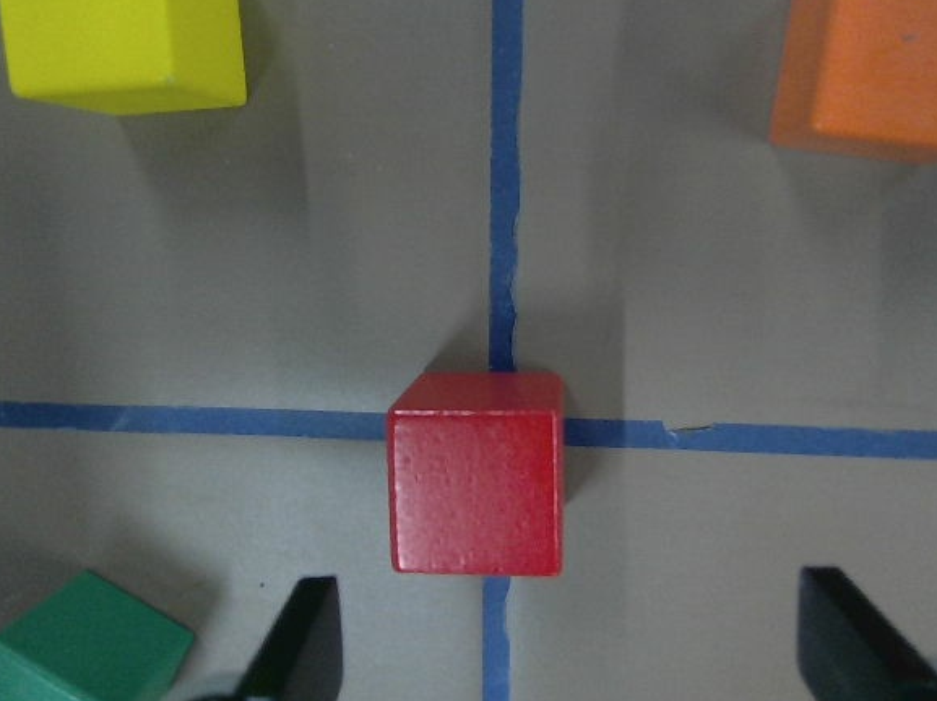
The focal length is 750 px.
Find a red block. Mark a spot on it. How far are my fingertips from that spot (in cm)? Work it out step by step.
Where the fingertips would meet: pixel (565, 593), depth: about 16.0 cm
Red block: pixel (474, 438), depth: about 21.0 cm
Ahead = object depth - fingertip depth = 21.0 - 16.0 = 5.0 cm
Right of the fingertips: about -2.2 cm
Down from the fingertips: about -2.4 cm
Distance = sqrt(ahead^2 + right^2 + down^2) = sqrt(5.0^2 + (-2.2)^2 + (-2.4)^2) = 6.0 cm
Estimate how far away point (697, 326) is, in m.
0.247
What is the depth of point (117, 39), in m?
0.200
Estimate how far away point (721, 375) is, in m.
0.248
